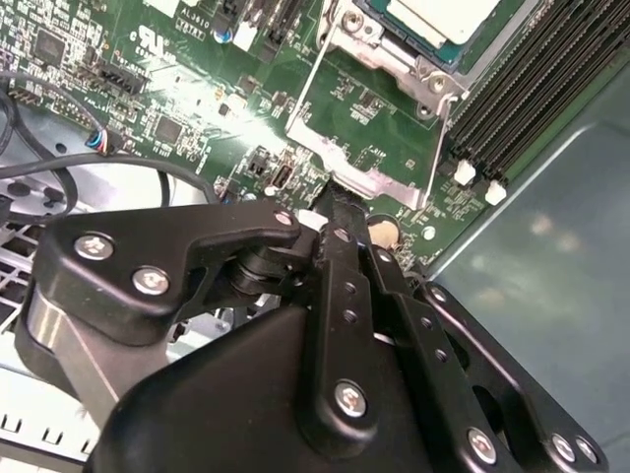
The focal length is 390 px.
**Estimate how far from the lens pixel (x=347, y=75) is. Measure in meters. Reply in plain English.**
In camera coordinates, pixel (x=347, y=75) has a depth of 0.175 m.

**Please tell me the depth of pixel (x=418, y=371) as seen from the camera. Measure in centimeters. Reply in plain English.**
The estimated depth of pixel (x=418, y=371) from the camera is 8.0 cm.

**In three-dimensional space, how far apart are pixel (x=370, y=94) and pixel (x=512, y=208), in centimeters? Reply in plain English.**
Measured in 3D, the distance from pixel (x=370, y=94) to pixel (x=512, y=208) is 9.3 cm.

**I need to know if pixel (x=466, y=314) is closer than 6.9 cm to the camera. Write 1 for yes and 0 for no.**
0

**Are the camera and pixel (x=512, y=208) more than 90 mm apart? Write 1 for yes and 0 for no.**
1

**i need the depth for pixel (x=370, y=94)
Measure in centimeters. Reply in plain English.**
Seen from the camera, pixel (x=370, y=94) lies at a depth of 17.9 cm.

